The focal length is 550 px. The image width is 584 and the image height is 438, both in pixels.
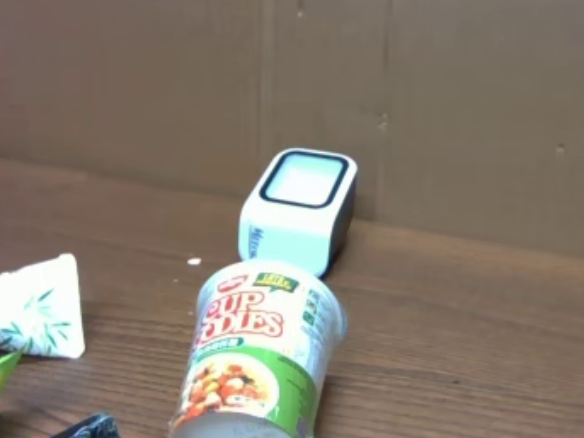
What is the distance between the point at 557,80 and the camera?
528 millimetres

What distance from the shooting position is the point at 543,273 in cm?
53.9

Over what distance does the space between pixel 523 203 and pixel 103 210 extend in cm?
47.7

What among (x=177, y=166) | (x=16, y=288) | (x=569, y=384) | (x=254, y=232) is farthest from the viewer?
(x=177, y=166)

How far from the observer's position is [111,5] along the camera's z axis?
2.317 feet

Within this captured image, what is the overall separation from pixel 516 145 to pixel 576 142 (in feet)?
0.20

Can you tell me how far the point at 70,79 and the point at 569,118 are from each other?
2.006 feet

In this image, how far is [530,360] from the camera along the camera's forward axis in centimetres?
40.5

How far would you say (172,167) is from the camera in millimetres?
751

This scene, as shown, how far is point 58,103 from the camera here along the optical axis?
78.7cm

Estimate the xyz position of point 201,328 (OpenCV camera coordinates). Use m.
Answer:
(-0.050, 0.063, 0.329)

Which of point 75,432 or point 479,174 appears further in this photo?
point 479,174

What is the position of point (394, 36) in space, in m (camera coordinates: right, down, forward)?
(0.109, -0.192, 0.581)

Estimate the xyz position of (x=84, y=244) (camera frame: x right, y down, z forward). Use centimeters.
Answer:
(-20.4, 2.7, 59.5)

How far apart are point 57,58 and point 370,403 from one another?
617 mm

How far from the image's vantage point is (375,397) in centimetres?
37.2

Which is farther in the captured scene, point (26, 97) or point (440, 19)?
point (26, 97)

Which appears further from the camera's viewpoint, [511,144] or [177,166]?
[177,166]

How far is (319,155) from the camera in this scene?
58.2cm

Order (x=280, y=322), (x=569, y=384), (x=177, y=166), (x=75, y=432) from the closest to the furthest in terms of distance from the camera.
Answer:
(x=75, y=432)
(x=280, y=322)
(x=569, y=384)
(x=177, y=166)

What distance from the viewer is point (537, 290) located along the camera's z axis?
508mm

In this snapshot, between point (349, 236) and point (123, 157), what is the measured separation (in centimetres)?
33.7

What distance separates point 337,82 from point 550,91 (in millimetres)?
229
